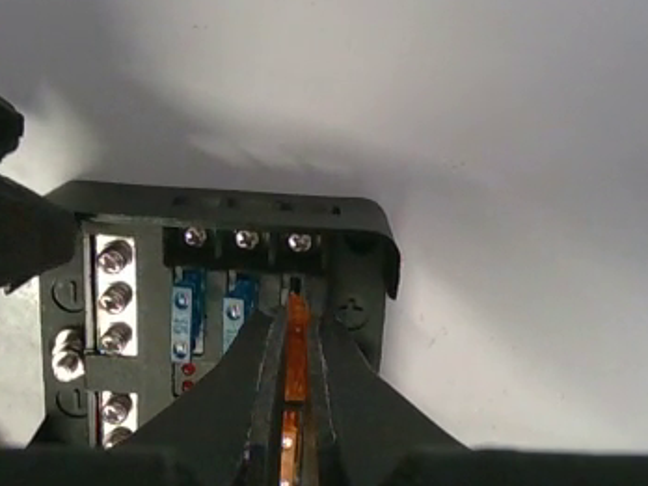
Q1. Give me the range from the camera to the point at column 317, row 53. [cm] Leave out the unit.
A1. 18.3

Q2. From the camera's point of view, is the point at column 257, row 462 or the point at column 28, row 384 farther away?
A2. point at column 28, row 384

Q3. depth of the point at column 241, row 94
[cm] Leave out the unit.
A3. 18.7

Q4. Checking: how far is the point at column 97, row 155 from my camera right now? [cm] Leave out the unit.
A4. 19.3

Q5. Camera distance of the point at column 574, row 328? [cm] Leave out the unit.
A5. 20.4

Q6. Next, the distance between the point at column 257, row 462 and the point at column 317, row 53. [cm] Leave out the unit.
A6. 12.9

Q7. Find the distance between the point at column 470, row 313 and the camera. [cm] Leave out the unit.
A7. 20.4

